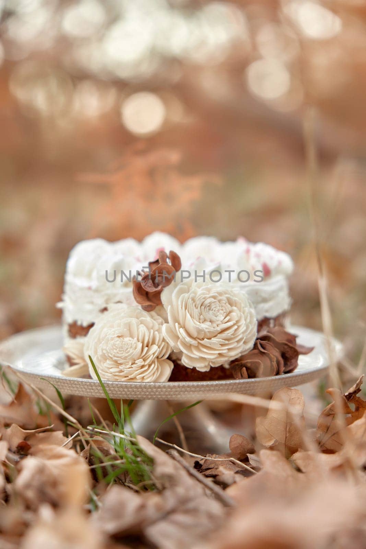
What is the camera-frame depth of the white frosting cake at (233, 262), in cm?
86.4
